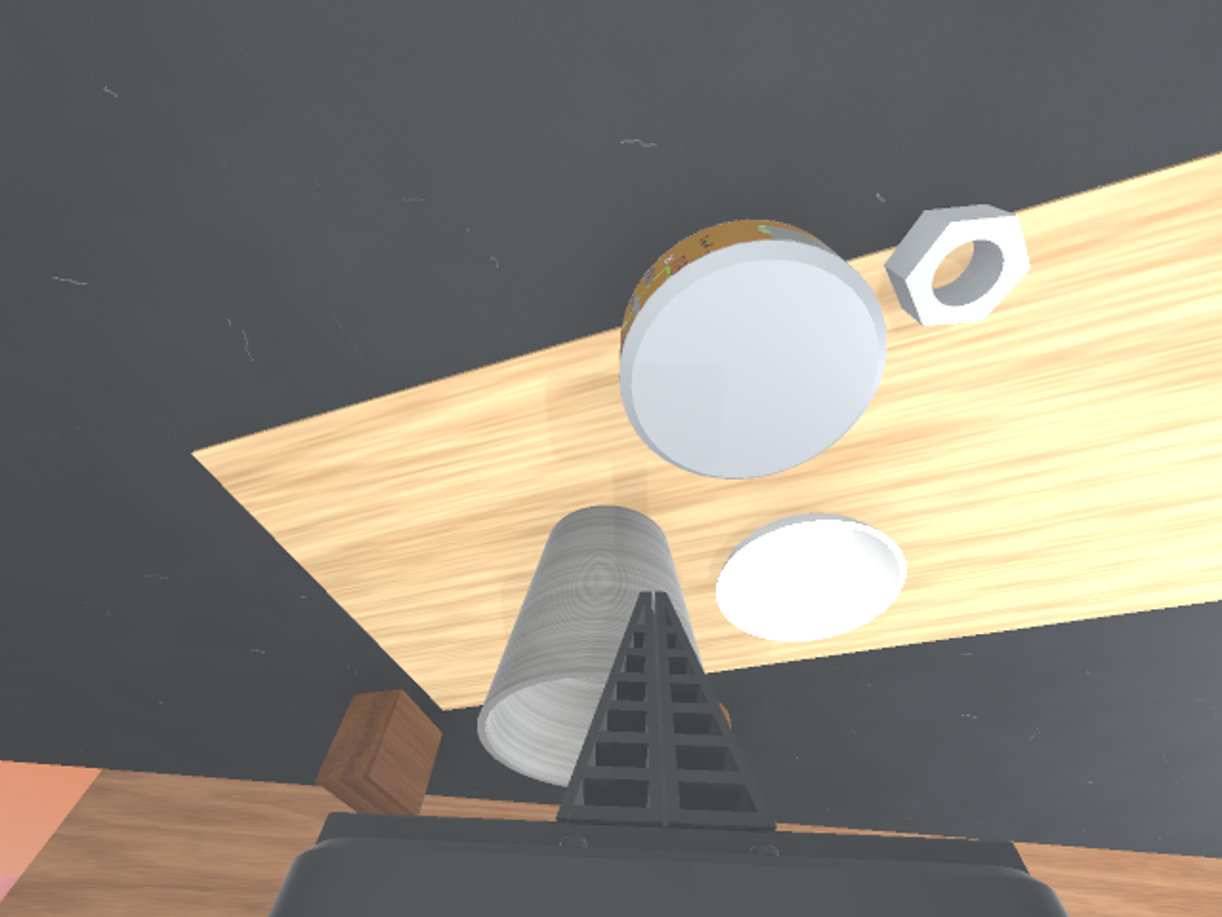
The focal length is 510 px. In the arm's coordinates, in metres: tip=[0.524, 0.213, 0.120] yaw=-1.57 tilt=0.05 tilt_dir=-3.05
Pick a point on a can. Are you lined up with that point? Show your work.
Can: pixel (749, 350)
Spot straight below the gripper: (645, 443)
Gap right in the picture ≈ 0.028 m
Gap up in the picture ≈ 0.060 m
Picture right, in the arm's axes = (cos(yaw), sin(yaw)) = (cos(-1.57), sin(-1.57)) = (0.001, -1.000)
Picture up, in the arm's axes = (-sin(yaw), cos(yaw)) = (1.000, 0.001)
Move = gap right × picture right + gap up × picture up = 0.028 × (0.001, -1.000) + 0.060 × (1.000, 0.001) = (0.060, -0.028) m
Goal = tip + move = (0.524, 0.213) + (0.060, -0.028) = (0.584, 0.185) m
Distance to move = √(0.060² + (-0.028)²) = 0.066 m
Lined up (within 0.02 m)? 0.066 ≥ 0.02, so no
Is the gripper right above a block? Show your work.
Block: pixel (380, 755)
Spot straight below the gripper: (645, 443)
Gap right in the picture ≈ -0.156 m
Gap up in the picture ≈ -0.216 m
Picture right, in the arm's axes = (cos(yaw), sin(yaw)) = (cos(-1.57), sin(-1.57)) = (0.001, -1.000)
Picture up, in the arm's axes = (-sin(yaw), cos(yaw)) = (1.000, 0.001)
Move = gap right × picture right + gap up × picture up = -0.156 × (0.001, -1.000) + (-0.216) × (1.000, 0.001) = (-0.216, 0.156) m
Goal = tip + move = (0.524, 0.213) + (-0.216, 0.156) = (0.308, 0.369) m
Distance to move = √((-0.216)² + 0.156²) = 0.266 m
Lined up (within 0.02 m)? 0.266 ≥ 0.02, so no
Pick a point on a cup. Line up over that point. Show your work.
Cup: pixel (573, 637)
Spot straight below the gripper: (645, 443)
Gap right in the picture ≈ -0.025 m
Gap up in the picture ≈ -0.026 m
Picture right, in the arm's axes = (cos(yaw), sin(yaw)) = (cos(-1.57), sin(-1.57)) = (0.001, -1.000)
Picture up, in the arm's axes = (-sin(yaw), cos(yaw)) = (1.000, 0.001)
Move = gap right × picture right + gap up × picture up = -0.025 × (0.001, -1.000) + (-0.026) × (1.000, 0.001) = (-0.026, 0.025) m
Goal = tip + move = (0.524, 0.213) + (-0.026, 0.025) = (0.498, 0.238) m
Distance to move = √((-0.026)² + 0.025²) = 0.036 m
Lined up before the move (within 0.02 m)? 0.036 ≥ 0.02, so no
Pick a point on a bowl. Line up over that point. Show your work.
Bowl: pixel (810, 577)
Spot straight below the gripper: (645, 443)
Gap right in the picture ≈ 0.089 m
Gap up in the picture ≈ -0.079 m
Picture right, in the arm's axes = (cos(yaw), sin(yaw)) = (cos(-1.57), sin(-1.57)) = (0.001, -1.000)
Picture up, in the arm's axes = (-sin(yaw), cos(yaw)) = (1.000, 0.001)
Move = gap right × picture right + gap up × picture up = 0.089 × (0.001, -1.000) + (-0.079) × (1.000, 0.001) = (-0.079, -0.089) m
Goal = tip + move = (0.524, 0.213) + (-0.079, -0.089) = (0.445, 0.124) m
Distance to move = √((-0.079)² + (-0.089)²) = 0.119 m
Lined up before the move (within 0.02 m)? 0.119 ≥ 0.02, so no
